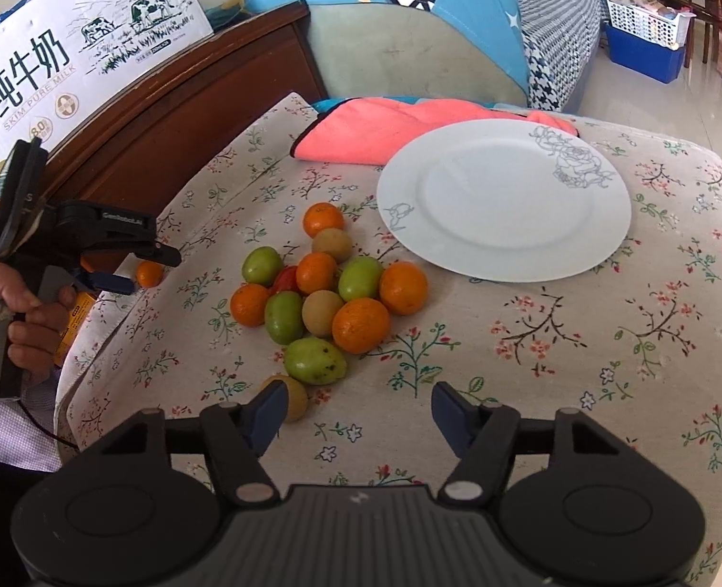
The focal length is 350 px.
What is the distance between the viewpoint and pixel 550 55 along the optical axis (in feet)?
1.546

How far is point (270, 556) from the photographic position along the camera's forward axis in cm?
4.0

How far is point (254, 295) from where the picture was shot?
24.3 cm

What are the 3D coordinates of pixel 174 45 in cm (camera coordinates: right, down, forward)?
(-24.3, -33.0, 33.4)

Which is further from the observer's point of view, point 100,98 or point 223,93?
point 223,93

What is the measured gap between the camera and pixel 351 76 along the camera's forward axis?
1.572 feet

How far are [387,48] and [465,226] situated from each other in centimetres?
33.5

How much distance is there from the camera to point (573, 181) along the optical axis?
0.246 metres

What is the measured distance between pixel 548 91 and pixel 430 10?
22.6 cm

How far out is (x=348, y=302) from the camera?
22.2 centimetres

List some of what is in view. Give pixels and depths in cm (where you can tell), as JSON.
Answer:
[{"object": "milk carton", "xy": [54, 65]}, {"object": "pink cloth", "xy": [363, 132], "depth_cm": 34.1}, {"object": "small orange", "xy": [150, 273], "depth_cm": 32.3}, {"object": "floral cloth", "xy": [554, 346], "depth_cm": 17.9}, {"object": "white plate", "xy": [506, 199], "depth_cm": 25.4}, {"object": "green cushion", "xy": [387, 51], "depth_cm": 41.0}]

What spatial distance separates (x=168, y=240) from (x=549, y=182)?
15.11 inches

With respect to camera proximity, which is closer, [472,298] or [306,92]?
[472,298]

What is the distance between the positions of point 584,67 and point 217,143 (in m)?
1.079

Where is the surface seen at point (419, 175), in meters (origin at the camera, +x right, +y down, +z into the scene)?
(0.050, -0.102, 0.291)

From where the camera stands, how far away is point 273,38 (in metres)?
0.399

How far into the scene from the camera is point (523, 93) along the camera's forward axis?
0.375m

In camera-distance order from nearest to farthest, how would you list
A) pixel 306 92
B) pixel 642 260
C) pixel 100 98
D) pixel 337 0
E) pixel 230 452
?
pixel 230 452 < pixel 642 260 < pixel 100 98 < pixel 337 0 < pixel 306 92
